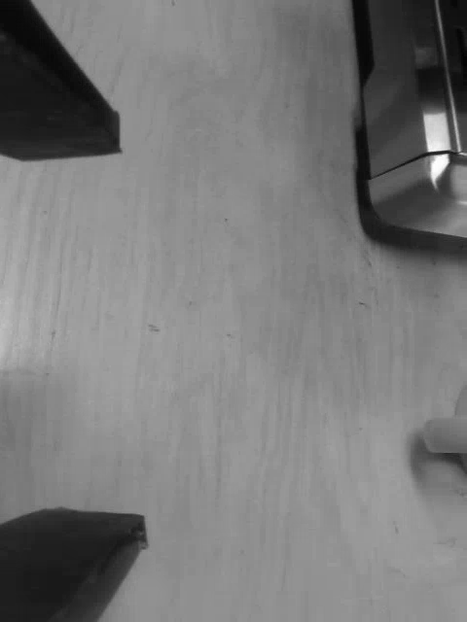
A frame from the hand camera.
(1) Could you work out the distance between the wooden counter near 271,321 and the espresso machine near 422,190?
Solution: 9.9 centimeters.
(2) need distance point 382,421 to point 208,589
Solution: 12.1 centimeters.
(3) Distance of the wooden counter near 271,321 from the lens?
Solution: 29.7 centimeters.
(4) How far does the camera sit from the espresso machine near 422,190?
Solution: 29.6 centimeters.
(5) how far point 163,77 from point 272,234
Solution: 9.8 centimeters.
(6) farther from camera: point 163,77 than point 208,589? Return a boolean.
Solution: True
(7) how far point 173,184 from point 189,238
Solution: 2.9 centimeters.
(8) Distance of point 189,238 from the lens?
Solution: 29.0 centimeters.
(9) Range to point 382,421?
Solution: 30.7 centimeters.
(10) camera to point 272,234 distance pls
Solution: 31.0 centimeters.
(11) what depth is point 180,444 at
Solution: 26.3 centimeters.
